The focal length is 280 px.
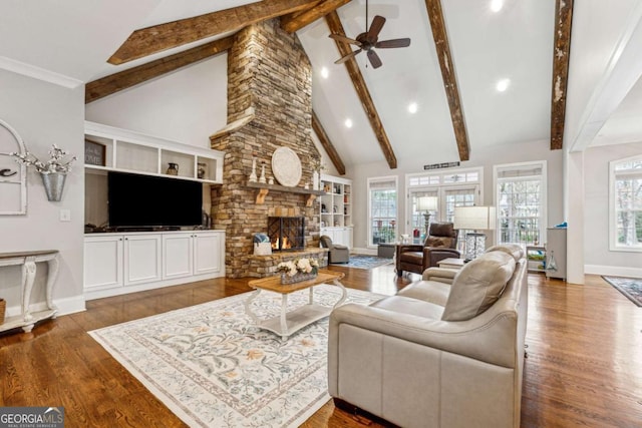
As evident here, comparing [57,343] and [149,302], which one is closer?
[57,343]

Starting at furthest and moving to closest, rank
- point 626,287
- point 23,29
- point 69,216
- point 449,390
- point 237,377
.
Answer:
1. point 626,287
2. point 69,216
3. point 23,29
4. point 237,377
5. point 449,390

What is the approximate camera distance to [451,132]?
6.95 metres

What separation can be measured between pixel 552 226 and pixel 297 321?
6.34m

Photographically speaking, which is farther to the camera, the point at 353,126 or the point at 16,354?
the point at 353,126

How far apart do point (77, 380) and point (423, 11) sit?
6.64 m

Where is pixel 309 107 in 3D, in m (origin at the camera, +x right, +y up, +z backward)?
(-0.27, 2.51, -6.71)

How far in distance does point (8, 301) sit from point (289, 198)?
4331mm

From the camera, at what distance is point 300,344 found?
8.16 ft

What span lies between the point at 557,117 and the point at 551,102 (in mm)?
332

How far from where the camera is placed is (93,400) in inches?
67.3

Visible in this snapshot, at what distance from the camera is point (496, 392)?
117 centimetres

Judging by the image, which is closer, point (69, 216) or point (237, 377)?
point (237, 377)

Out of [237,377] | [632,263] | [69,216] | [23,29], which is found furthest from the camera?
[632,263]

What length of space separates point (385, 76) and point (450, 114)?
169cm

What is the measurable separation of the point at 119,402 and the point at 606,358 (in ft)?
11.8

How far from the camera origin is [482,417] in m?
1.21

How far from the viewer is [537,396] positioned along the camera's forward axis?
1.83 meters

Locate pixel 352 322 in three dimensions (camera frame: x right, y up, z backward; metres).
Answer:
(0.17, -0.60, -1.57)

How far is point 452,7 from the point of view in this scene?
4.82 m

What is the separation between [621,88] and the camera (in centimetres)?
269

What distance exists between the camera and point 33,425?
155 centimetres

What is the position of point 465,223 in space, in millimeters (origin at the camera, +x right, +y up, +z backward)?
(2369, -148, -4648)
